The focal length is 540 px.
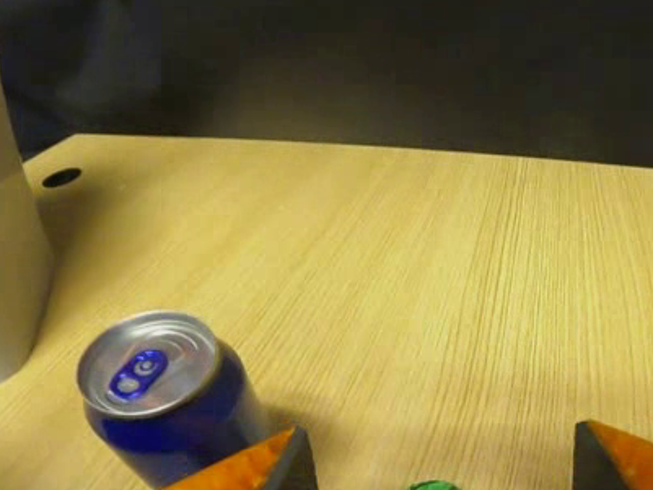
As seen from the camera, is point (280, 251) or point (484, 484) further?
point (280, 251)

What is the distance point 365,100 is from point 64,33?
0.396 meters

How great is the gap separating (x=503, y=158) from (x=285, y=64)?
240 mm

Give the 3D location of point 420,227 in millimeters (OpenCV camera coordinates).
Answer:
(72, -15, 391)

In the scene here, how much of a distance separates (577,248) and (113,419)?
0.321 meters

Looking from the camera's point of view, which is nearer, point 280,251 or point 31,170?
point 280,251

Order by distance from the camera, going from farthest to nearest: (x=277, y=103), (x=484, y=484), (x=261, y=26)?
(x=277, y=103) → (x=261, y=26) → (x=484, y=484)

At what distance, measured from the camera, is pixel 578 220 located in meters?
0.371

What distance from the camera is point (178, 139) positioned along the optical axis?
0.618 metres

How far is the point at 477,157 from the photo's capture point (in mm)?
482

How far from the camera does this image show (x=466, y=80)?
0.429 meters

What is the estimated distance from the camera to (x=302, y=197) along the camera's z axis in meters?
0.455

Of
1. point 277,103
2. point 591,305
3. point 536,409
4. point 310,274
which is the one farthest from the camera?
point 277,103

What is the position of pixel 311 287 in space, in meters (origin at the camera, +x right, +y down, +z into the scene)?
(-0.010, 0.032, 0.346)

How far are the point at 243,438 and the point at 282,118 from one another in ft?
1.453

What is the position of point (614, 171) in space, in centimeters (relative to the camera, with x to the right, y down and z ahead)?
(26.6, -7.6, 42.5)

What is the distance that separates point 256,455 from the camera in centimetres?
13.8

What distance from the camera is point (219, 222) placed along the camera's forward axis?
1.430ft

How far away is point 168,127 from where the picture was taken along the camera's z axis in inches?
24.17

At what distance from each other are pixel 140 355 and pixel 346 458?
0.404 feet

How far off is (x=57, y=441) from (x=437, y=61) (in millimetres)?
437

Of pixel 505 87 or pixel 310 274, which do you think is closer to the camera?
pixel 310 274

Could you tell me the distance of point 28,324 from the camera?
1.043 feet
